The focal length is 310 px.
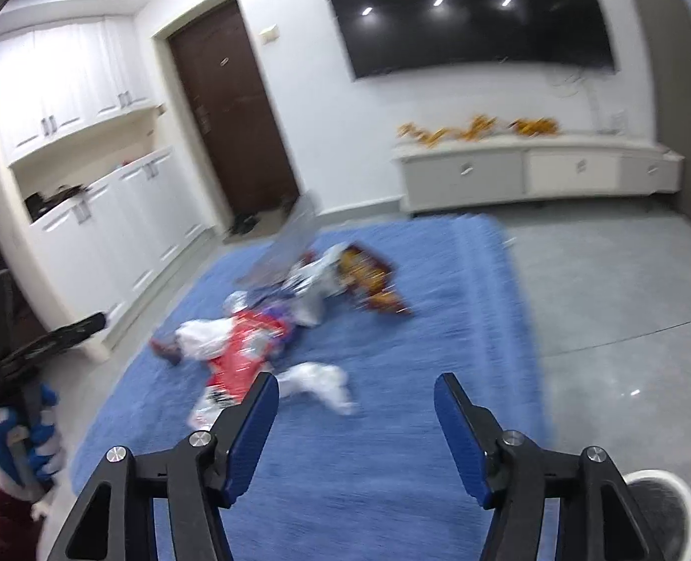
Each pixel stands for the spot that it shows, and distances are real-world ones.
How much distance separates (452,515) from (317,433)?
0.140m

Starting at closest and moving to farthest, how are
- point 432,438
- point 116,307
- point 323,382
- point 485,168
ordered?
point 432,438
point 323,382
point 485,168
point 116,307

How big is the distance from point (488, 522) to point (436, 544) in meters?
0.039

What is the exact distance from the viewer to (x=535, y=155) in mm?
1175

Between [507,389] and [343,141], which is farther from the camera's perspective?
[343,141]

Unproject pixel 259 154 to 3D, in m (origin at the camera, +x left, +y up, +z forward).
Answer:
(0.700, 1.030, 2.282)

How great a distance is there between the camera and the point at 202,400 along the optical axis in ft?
0.902

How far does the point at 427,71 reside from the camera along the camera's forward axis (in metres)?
1.275

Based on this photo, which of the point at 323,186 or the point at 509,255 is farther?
the point at 323,186

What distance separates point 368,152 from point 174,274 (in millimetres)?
1650

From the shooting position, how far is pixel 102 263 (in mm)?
1471

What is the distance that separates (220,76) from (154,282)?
1.689 meters

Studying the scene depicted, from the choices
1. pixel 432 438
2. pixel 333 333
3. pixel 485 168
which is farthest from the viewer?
pixel 485 168

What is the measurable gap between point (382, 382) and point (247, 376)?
0.130 metres

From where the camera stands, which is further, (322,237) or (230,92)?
(230,92)

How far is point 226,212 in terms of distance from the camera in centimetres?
255.0

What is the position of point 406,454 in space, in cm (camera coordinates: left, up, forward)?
(-4.8, -13.7, 21.1)

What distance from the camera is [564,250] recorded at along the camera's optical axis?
1.079 m

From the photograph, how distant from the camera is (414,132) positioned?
137.0cm

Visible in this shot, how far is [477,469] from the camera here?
6.4 cm

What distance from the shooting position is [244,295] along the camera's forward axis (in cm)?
40.5

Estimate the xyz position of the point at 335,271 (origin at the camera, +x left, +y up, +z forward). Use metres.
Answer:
(0.012, 0.011, 0.382)

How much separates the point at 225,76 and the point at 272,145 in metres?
0.751
